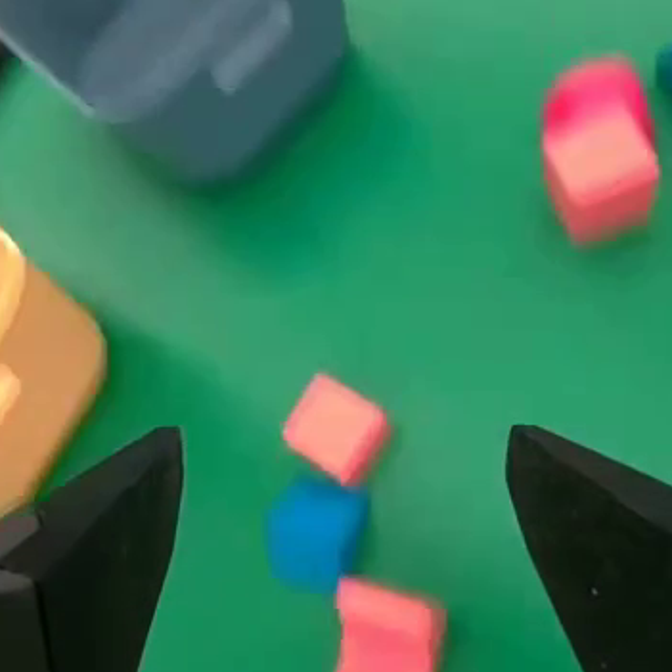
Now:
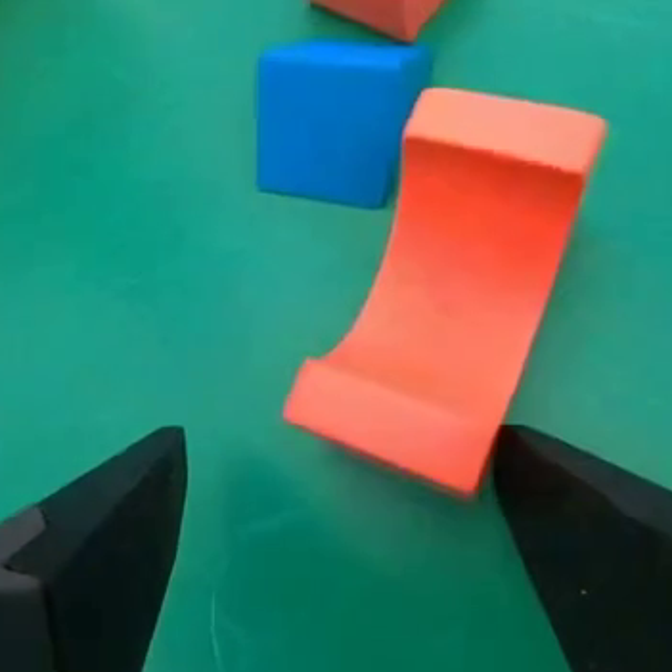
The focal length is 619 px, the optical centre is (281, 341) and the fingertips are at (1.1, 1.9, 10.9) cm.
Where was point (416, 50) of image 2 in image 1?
[354, 498]
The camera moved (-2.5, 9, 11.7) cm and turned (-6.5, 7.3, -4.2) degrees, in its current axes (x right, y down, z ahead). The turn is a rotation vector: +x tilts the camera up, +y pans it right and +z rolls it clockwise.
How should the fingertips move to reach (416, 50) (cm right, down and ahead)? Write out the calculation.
In image 1: (354, 498)
Lens distortion: small
Corrected for the turn = (354, 498) rotated by (6.5, -7.3, 4.2) degrees = (265, 426)
Disparity in y = 426 - 50 = 376 px
Pixels from centre = 426 - 341 = 85 px
Depth = (focal length · move down - pixels from centre · move ahead) / disparity = (619 · 9 - 85 · 11.7) / 376 = (5571 - 994.5) / 376 = 4576.5 / 376 = 12.2 cm
Right of the camera = (x - centre x) · depth / focal length = (416 - 281) · 12.2 / 619 = 2.7 cm
Down from the camera = (y - centre y) · depth / focal length = (50 - 341) · 12.2 / 619 = -5.7 cm
From the fingertips = (right, down, depth) - fingertips = (2.7, -5.7, 12.2) - (1.1, 1.9, 10.9) = (1.6, -7.6, 1.3) cm
Would closing now pinch that exact spot? no
